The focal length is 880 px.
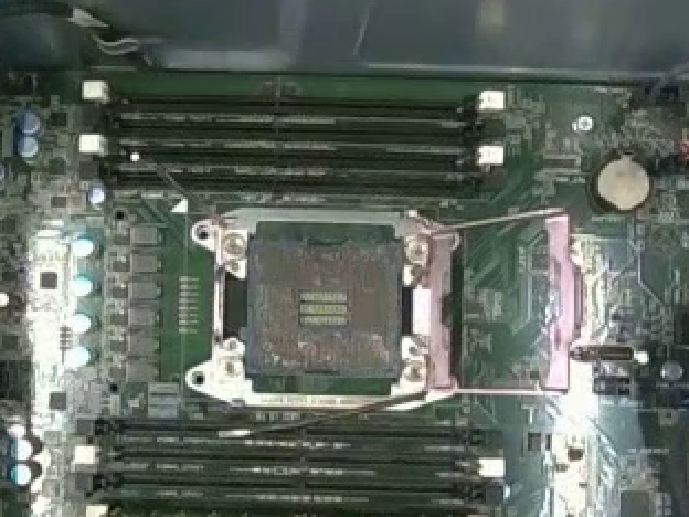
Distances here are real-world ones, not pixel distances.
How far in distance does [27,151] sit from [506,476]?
22.1 cm

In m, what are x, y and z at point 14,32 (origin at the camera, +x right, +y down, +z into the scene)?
(-0.117, -0.080, 0.306)

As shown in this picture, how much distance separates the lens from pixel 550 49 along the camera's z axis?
330 mm

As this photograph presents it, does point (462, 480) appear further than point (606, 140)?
No

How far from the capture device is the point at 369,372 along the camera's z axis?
0.333 meters

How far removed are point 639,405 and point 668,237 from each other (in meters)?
0.066

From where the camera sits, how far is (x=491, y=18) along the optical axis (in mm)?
303

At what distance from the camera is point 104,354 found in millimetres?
327

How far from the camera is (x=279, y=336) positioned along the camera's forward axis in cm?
33.2

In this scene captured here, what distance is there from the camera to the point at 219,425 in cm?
32.7

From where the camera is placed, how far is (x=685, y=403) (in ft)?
1.074

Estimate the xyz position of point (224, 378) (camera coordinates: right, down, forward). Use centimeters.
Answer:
(-4.6, 4.6, 32.8)

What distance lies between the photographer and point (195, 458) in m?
0.324

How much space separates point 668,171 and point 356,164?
0.121 meters

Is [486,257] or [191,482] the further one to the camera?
[486,257]

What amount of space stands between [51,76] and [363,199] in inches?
5.17

